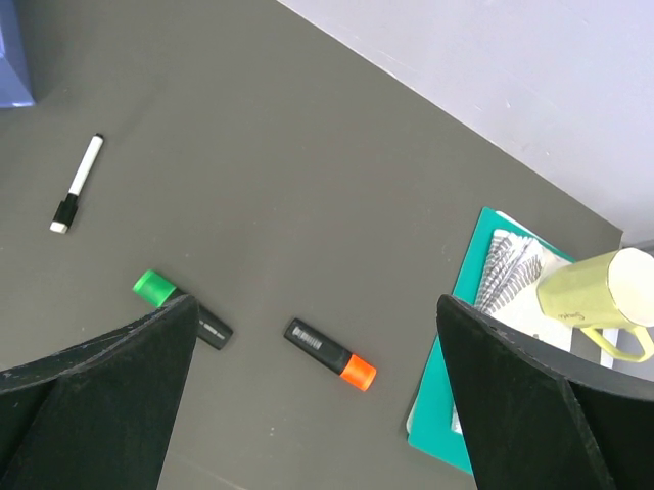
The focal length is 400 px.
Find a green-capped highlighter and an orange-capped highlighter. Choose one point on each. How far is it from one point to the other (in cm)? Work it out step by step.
Green-capped highlighter: pixel (153, 286), depth ≈ 39.2 cm
Orange-capped highlighter: pixel (317, 344), depth ≈ 42.2 cm
Difference in the image plane ≈ 17.2 cm
Depth difference = 42.2 - 39.2 = 3.0 cm
Straight-line distance = sqrt(difference in the image plane^2 + depth difference^2) = sqrt(17.2^2 + 3.0^2) = 17.5 cm
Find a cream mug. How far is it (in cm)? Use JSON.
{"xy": [605, 291], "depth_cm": 40.6}
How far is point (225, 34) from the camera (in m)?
0.49
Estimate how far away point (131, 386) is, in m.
0.10
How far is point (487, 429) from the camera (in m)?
0.10
